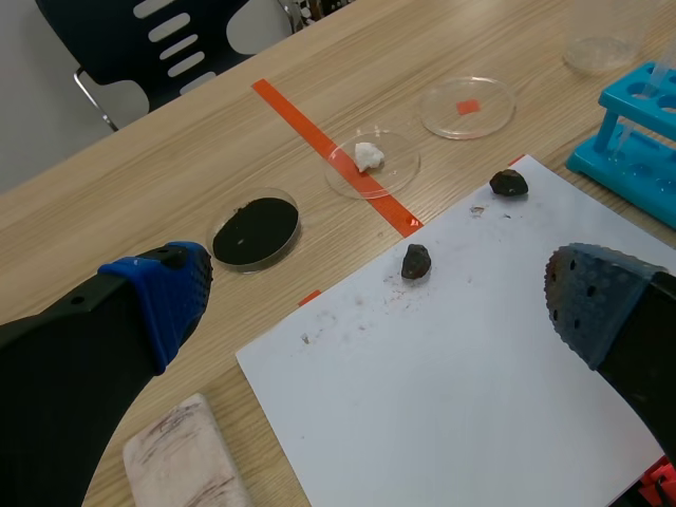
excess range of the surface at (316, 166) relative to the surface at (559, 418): 6.7 in
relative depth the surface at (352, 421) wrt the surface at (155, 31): -27.8 in
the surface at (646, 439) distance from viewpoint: 9.0 in
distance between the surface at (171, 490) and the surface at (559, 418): 9.5 in
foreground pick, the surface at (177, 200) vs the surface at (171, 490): the surface at (171, 490)
